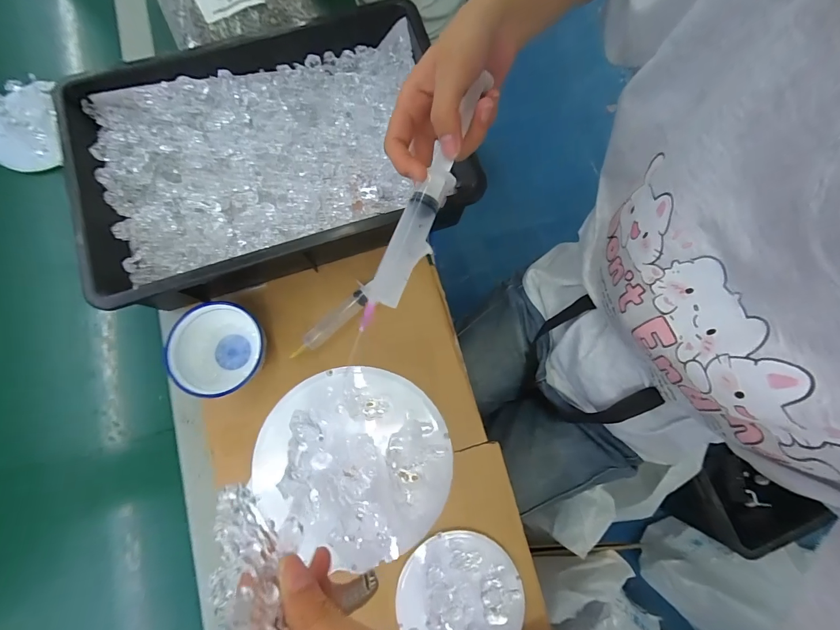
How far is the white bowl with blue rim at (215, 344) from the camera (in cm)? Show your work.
Edge pixels: (164, 349), (265, 349)
Real size ≈ 11.1 cm
Apparent size = 265 - 164 = 101 px
Focal length ≈ 370 px
Distance from the camera = focal length * real size / apparent size = 370 * 11.1 / 101 = 40.7 cm
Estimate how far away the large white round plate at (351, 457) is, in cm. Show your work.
Edge pixels: (355, 365), (355, 573)
Real size ≈ 13.5 cm
Apparent size = 573 - 365 = 208 px
Distance from the camera = focal length * real size / apparent size = 370 * 13.5 / 208 = 24.0 cm
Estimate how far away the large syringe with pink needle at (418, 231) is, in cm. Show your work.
Edge pixels: (492, 76), (351, 358)
Real size ≈ 21.1 cm
Apparent size = sqrt((492 - 351)^2 + (358 - 76)^2) = 315 px
Distance from the camera = focal length * real size / apparent size = 370 * 21.1 / 315 = 24.8 cm
